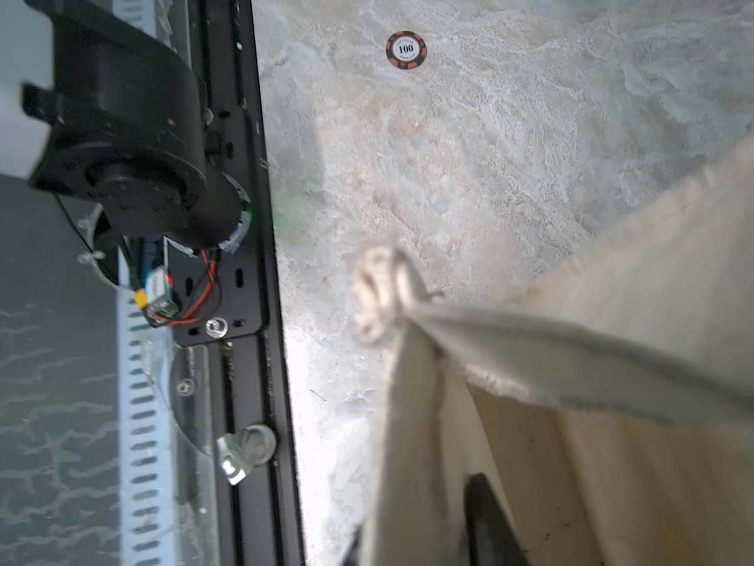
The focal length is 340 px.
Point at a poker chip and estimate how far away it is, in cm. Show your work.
Location: (406, 49)
Edges: (385, 50), (426, 50)
Apparent span = 426 − 385 = 41 px
Physical span ≈ 4.2 cm
Distance = focal length × physical span / apparent span = 340 × 4.2 / 41 = 34.8 cm
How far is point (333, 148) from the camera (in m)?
0.325
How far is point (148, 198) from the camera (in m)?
0.195
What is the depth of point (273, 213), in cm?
31.1
